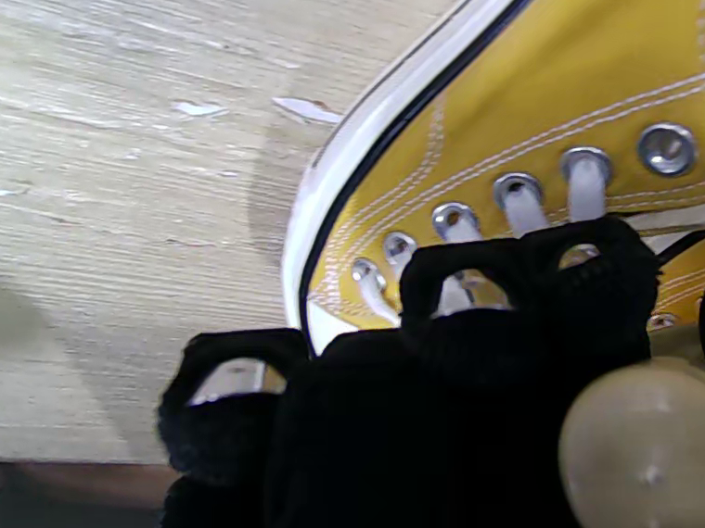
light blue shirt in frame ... False.
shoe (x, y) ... (558, 123)
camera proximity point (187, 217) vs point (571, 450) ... Point (571, 450).
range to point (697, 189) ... 0.085 meters.
